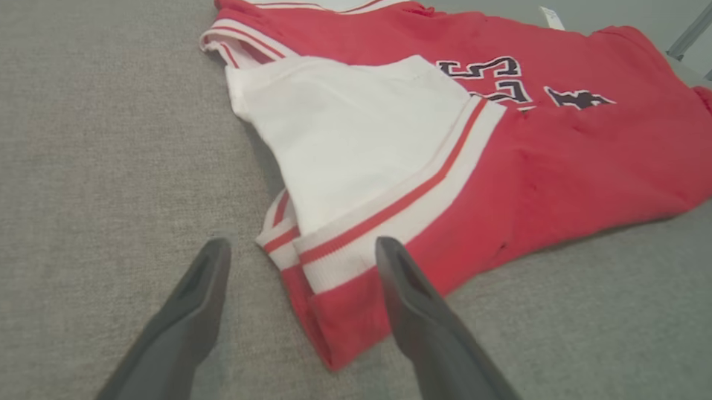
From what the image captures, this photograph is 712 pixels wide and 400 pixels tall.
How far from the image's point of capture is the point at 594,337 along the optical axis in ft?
0.501

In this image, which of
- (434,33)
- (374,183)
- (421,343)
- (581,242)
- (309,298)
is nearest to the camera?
(421,343)

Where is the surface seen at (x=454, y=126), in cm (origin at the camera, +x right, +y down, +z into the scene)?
(4.4, -3.3, 17.7)

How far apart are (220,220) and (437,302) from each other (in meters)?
0.084

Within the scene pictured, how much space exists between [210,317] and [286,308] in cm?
4.3

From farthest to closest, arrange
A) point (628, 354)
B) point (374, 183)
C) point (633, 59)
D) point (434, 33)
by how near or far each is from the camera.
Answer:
point (633, 59) → point (434, 33) → point (628, 354) → point (374, 183)

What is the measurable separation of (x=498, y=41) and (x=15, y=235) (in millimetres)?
317

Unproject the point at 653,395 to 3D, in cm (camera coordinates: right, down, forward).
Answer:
(11.5, 7.6, 14.7)

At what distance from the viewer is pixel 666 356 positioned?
6.32 inches

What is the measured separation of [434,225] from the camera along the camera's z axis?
13.0cm

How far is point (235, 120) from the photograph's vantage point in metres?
0.166

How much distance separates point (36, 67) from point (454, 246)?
0.664 feet

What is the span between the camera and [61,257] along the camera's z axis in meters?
0.103

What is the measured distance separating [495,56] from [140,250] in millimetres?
262

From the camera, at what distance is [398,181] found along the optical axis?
0.137 m

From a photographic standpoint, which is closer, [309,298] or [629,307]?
[309,298]

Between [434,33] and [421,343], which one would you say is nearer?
[421,343]

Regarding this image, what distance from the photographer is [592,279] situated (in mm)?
171

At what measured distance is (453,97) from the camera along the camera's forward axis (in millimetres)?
199

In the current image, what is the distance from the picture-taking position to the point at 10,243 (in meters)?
0.101

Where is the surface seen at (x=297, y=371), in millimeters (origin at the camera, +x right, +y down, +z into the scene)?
(-18, 53, 108)

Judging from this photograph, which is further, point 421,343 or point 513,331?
point 513,331

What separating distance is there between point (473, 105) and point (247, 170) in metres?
0.118
